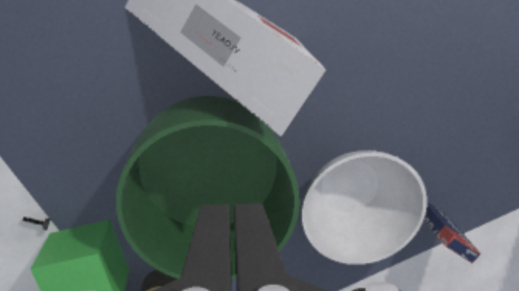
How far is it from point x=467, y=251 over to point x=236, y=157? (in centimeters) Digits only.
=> 17.9
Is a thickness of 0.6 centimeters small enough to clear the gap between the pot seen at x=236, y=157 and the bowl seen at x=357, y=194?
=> yes
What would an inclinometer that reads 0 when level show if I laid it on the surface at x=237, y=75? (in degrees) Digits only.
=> 42
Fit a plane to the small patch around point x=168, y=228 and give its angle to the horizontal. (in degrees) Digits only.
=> 85
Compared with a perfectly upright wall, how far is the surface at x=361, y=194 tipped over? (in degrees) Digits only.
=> 90
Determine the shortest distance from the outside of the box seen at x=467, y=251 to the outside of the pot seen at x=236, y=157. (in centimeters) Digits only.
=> 11.0
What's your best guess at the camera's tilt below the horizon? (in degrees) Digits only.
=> 69
